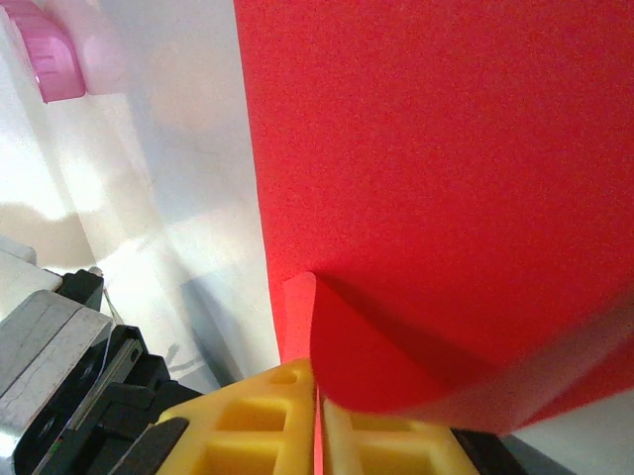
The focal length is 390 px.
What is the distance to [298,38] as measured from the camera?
2.59 inches

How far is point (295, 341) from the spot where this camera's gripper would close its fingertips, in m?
0.011

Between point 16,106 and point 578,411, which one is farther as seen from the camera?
point 16,106

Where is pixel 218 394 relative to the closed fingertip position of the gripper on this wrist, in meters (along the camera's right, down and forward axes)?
(-0.019, -0.004, -0.022)

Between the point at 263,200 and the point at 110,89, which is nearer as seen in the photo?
the point at 263,200

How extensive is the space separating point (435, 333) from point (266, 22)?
0.206 feet

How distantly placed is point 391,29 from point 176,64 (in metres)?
0.084

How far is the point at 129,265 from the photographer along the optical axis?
334mm

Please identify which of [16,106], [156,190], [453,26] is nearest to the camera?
[453,26]

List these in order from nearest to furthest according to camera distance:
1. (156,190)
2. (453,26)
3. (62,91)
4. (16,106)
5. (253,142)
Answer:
1. (453,26)
2. (253,142)
3. (156,190)
4. (62,91)
5. (16,106)

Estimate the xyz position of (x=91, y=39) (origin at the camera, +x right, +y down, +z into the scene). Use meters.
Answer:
(-0.104, -0.093, 0.180)

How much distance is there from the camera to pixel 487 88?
0.043 m

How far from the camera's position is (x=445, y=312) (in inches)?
2.42

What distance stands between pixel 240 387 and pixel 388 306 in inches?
1.28

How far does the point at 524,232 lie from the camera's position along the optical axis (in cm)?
4.7

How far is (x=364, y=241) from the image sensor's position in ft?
0.232

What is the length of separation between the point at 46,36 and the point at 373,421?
0.832 feet

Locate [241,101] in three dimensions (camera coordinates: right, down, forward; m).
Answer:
(-0.017, -0.032, 0.092)

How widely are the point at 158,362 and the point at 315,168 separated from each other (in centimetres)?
17.0

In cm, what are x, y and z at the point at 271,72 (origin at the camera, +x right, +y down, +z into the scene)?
(-0.8, -3.2, 7.5)

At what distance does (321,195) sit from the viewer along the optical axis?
0.250 feet

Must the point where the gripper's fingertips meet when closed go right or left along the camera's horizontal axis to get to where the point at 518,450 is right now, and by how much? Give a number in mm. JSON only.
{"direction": "right", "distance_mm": 30}

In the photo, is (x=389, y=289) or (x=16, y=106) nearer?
(x=389, y=289)

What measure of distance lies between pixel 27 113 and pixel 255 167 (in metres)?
0.617

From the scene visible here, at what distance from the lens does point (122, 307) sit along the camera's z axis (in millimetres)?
521

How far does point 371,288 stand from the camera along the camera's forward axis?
74 millimetres

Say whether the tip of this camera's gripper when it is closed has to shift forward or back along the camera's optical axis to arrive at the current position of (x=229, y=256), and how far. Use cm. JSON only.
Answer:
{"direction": "forward", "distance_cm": 3.9}
